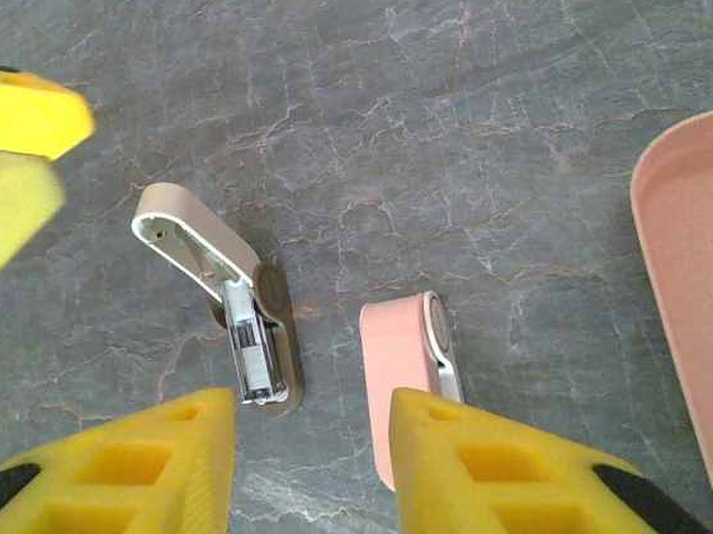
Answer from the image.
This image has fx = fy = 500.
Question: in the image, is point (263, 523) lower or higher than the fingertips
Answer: Lower

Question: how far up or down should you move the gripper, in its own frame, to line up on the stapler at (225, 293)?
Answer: Down 4.9 centimetres

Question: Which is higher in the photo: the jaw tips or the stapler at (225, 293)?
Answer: The stapler at (225, 293)

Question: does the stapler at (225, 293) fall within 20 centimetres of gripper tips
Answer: Yes

